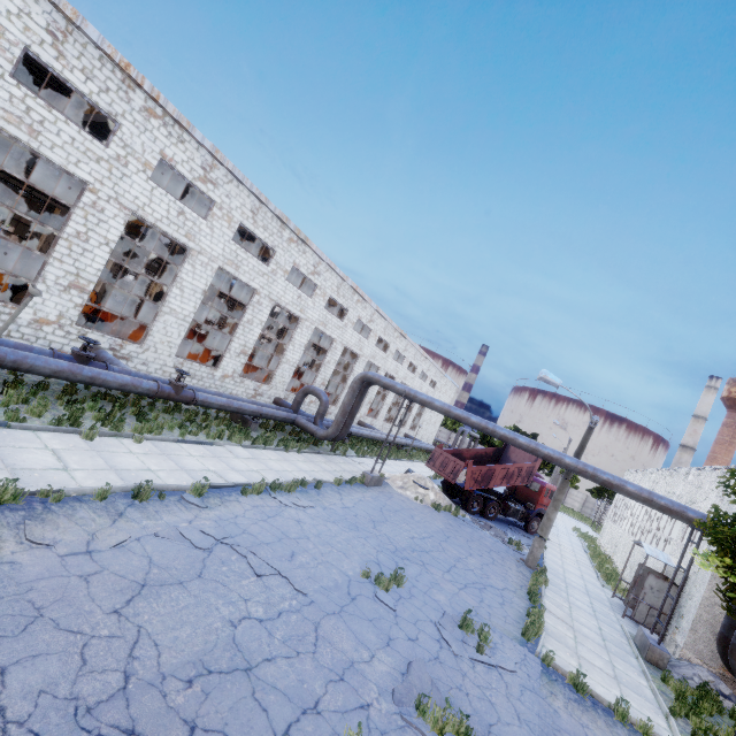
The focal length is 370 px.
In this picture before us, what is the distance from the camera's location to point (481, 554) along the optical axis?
620 inches

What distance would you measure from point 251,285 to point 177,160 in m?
6.86

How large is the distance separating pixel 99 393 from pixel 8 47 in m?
10.7

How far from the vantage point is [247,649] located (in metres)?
5.63

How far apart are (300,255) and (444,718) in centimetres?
2207

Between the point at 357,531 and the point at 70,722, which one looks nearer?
the point at 70,722

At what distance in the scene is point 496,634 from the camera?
959 centimetres

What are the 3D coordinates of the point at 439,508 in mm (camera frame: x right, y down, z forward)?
(3860, 7567, 19766)

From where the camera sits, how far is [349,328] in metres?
30.2

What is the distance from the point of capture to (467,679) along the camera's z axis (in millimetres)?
7293

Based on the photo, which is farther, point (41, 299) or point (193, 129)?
point (193, 129)

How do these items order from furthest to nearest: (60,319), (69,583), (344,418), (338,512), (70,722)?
(344,418) → (60,319) → (338,512) → (69,583) → (70,722)

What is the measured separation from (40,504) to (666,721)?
49.1 feet

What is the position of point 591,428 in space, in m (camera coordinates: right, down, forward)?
(8.90, 2.40, 14.65)

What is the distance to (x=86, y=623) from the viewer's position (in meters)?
4.88

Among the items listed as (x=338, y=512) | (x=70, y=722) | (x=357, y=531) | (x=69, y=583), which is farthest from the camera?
(x=338, y=512)

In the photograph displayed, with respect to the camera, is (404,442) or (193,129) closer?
(193,129)

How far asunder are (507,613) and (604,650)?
12.1 ft

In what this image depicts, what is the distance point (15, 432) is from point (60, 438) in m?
0.87

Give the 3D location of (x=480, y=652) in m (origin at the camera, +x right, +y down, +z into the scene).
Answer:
(2.54, 6.44, 8.33)

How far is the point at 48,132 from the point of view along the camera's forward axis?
12.2 m

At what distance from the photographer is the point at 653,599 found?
631 inches

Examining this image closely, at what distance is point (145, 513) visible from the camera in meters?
7.84
